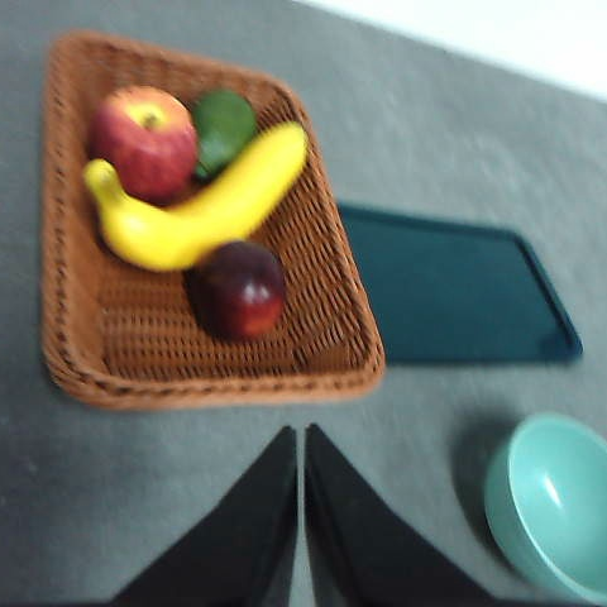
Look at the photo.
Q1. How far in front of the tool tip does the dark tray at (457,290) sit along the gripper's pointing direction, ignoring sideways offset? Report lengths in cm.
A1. 39.1 cm

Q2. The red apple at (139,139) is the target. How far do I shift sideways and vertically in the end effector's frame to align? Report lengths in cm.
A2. 10.1 cm left and 4.2 cm up

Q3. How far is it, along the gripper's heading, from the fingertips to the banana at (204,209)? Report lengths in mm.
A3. 272 mm

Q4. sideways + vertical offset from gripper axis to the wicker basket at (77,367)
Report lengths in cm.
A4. 10.7 cm left and 5.2 cm down

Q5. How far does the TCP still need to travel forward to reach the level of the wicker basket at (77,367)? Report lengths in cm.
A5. 14.0 cm

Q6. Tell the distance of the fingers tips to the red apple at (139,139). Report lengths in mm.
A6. 287 mm

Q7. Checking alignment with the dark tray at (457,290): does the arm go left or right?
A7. right

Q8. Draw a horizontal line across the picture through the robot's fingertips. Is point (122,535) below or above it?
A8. below

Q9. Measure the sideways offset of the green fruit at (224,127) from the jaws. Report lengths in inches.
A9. 2.2 in left

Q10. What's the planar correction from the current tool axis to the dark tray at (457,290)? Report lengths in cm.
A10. 14.1 cm right and 10.1 cm down

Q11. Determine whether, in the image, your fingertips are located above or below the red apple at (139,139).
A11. below

